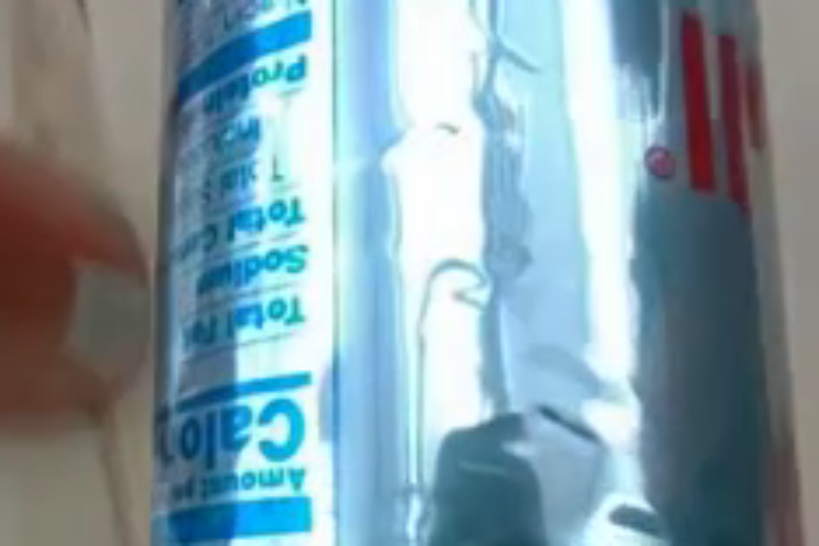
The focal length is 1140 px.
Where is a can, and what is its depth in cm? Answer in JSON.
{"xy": [470, 309], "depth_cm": 7.6}
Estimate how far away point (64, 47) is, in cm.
26.9
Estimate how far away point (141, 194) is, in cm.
26.7
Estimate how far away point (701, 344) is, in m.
0.077
